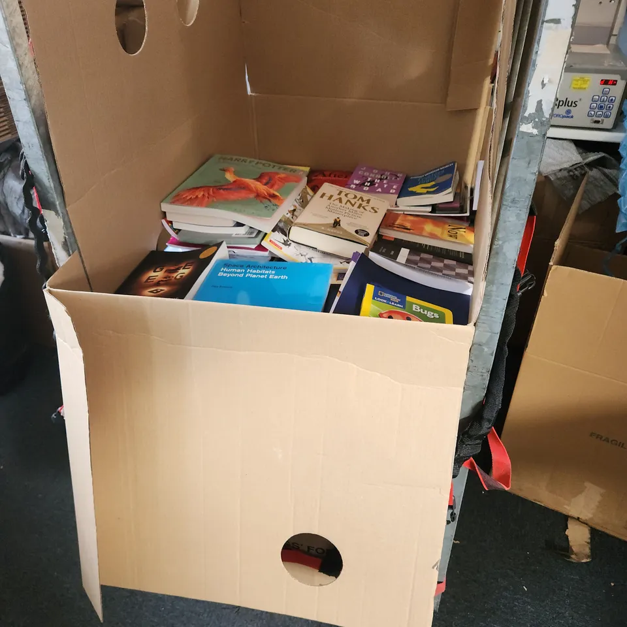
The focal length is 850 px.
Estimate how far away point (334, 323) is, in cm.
124.5
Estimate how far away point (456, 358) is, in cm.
124.6
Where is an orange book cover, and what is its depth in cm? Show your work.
Pixel: (429, 228)
Edges: (383, 220), (474, 236)
Apparent size = √((474 − 383)² + (236 − 220)²) = 92 px
True size ≈ 18.7 cm
Depth = focal length × true size ÷ apparent size = 850 × 18.7 ÷ 92 = 172.8 cm
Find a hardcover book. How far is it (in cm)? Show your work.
Pixel: (238, 191)
Edges: (161, 203), (304, 186)
Apparent size = √((304 − 161)² + (203 − 186)²) = 144 px
True size ≈ 28.6 cm
Depth = focal length × true size ÷ apparent size = 850 × 28.6 ÷ 144 = 168.8 cm
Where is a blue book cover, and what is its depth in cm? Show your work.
Pixel: (268, 284)
Edges: (200, 285), (328, 284)
Apparent size = √((328 − 200)² + (285 − 284)²) = 128 px
True size ≈ 22.0 cm
Depth = focal length × true size ÷ apparent size = 850 × 22.0 ÷ 128 = 146.1 cm
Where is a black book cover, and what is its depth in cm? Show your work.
Pixel: (170, 273)
Edges: (115, 291), (226, 252)
Apparent size = √((226 − 115)² + (291 − 252)²) = 118 px
True size ≈ 20.8 cm
Depth = focal length × true size ÷ apparent size = 850 × 20.8 ÷ 118 = 149.8 cm
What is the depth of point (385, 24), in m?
1.782
